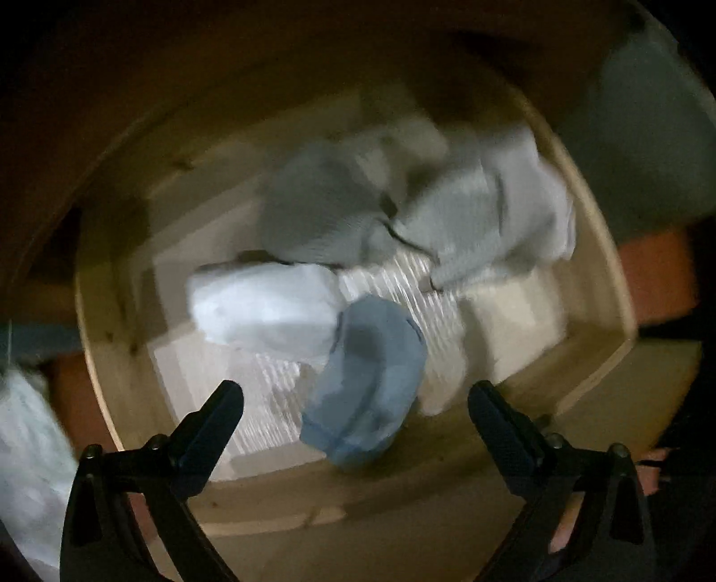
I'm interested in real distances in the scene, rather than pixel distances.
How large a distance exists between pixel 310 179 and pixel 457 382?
0.187 metres

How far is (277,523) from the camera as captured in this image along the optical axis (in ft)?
0.387

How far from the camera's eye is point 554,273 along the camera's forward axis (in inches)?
7.58

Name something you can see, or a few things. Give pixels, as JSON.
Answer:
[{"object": "open wooden drawer", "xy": [134, 340]}]

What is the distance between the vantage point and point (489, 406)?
0.285 feet

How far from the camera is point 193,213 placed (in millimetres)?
201

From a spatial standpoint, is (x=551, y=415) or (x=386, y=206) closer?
(x=551, y=415)

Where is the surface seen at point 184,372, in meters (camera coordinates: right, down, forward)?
(-0.141, 0.056, 0.190)

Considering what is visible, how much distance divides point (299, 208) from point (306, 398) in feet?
0.445

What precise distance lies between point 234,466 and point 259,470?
0.076ft

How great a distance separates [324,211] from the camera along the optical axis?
180 millimetres

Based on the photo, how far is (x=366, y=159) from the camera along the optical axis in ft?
0.666

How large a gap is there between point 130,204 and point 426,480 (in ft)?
1.059

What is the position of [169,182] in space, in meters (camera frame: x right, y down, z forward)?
(-0.177, -0.115, 0.198)

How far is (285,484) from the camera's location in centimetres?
16.5

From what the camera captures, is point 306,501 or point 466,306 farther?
point 466,306

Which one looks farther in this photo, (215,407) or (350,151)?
(350,151)

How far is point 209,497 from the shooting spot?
6.24 inches
